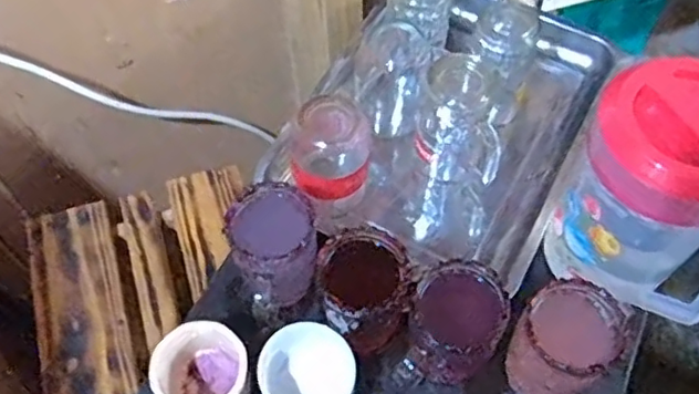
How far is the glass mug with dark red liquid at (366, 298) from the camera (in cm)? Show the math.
Edge pixels: (366, 224), (366, 356)
True size ≈ 11.6 cm
Apparent size = 356 − 224 = 132 px
Focal length ≈ 670 px
Distance = focal length × true size / apparent size = 670 × 11.6 / 132 = 58.9 cm
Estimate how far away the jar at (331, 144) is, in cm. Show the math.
Edge pixels: (331, 94), (331, 206)
True size ≈ 11.1 cm
Apparent size = 206 − 94 = 112 px
Distance = focal length × true size / apparent size = 670 × 11.1 / 112 = 66.4 cm
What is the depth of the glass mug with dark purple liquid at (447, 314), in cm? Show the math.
Edge pixels: (476, 261), (436, 382)
True size ≈ 10.9 cm
Apparent size = √((476 − 436)² + (382 − 261)²) = 127 px
Distance = focal length × true size / apparent size = 670 × 10.9 / 127 = 57.5 cm
